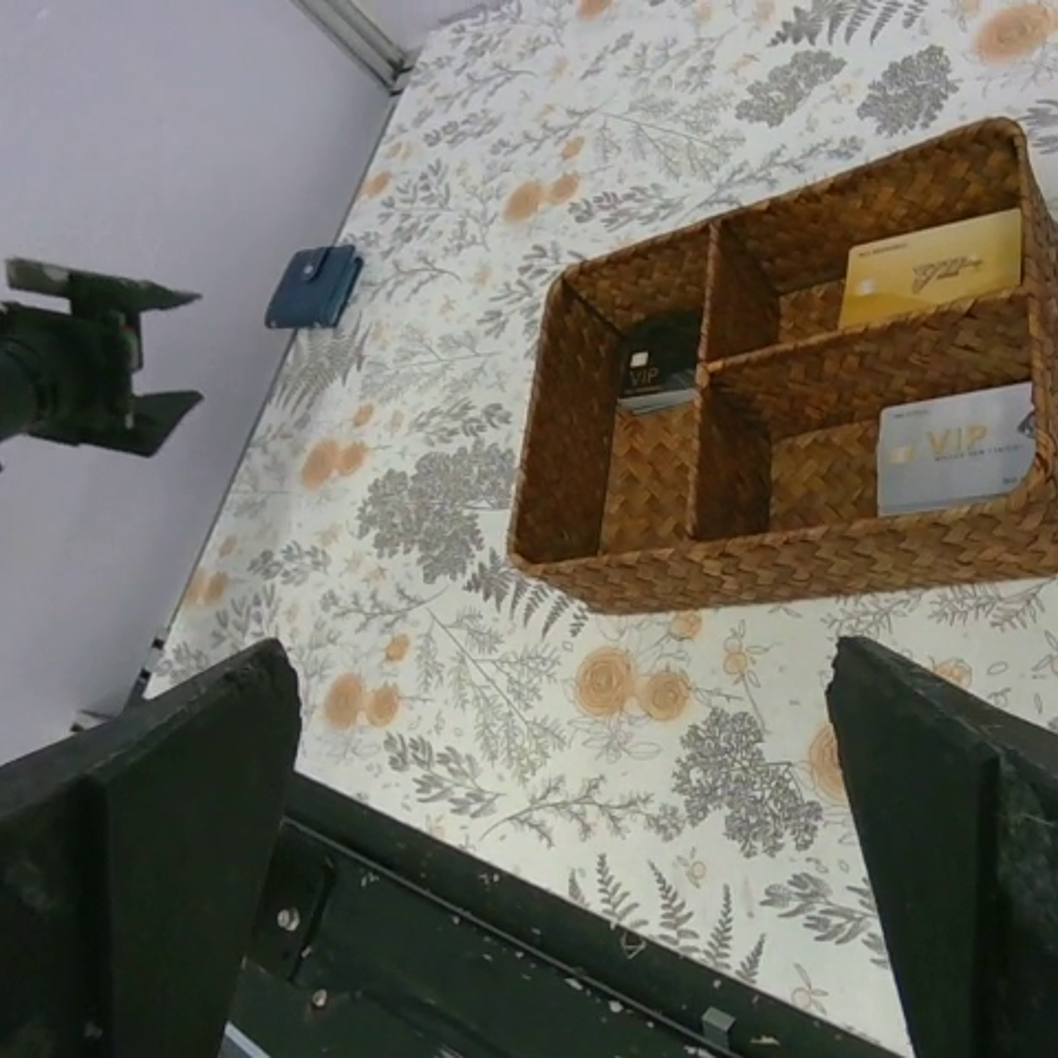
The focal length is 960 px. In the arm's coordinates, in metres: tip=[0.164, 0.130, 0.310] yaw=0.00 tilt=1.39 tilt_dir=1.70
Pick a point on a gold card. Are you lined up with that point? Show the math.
Gold card: pixel (920, 270)
Where the gripper would land if lowered vertically: (1040, 876)
Gap right in the image ≈ 0.012 m, after correcting for the viewing angle (in raw pixels, the point is left of the landing spot)
Gap up in the image ≈ 0.283 m
Image right, in the arm's axes = (cos(yaw), sin(yaw)) = (cos(0.00), sin(0.00)) = (1.000, 0.000)
Image up, in the arm's axes = (-sin(yaw), cos(yaw)) = (0.000, 1.000)
Move = gap right × image right + gap up × image up = 0.012 × (1.000, 0.000) + 0.283 × (0.000, 1.000) = (0.012, 0.283) m
Goal = tip + move = (0.164, 0.130) + (0.012, 0.283) = (0.176, 0.413) m
Length of the move = √(0.012² + 0.283²) = 0.283 m
Lined up (within 0.02 m)? 0.283 ≥ 0.02, so no
